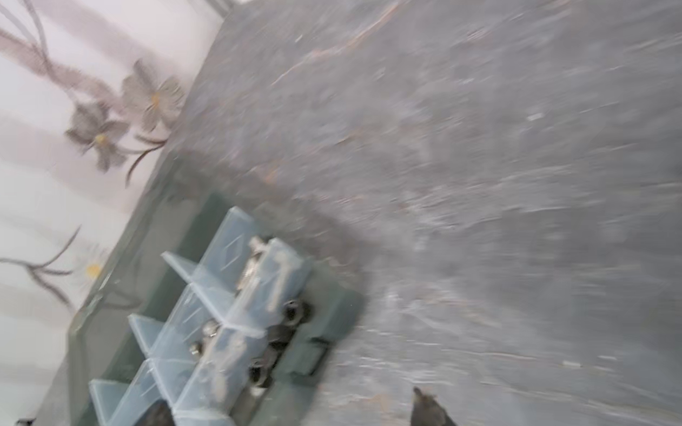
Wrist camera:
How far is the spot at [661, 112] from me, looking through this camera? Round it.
About 0.23 m from the camera.
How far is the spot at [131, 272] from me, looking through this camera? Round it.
About 0.48 m from the camera.
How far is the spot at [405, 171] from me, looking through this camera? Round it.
About 0.31 m from the camera.
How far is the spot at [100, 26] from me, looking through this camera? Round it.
About 0.51 m from the camera.
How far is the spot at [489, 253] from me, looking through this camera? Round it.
About 0.25 m from the camera.
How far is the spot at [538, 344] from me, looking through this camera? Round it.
About 0.22 m from the camera.
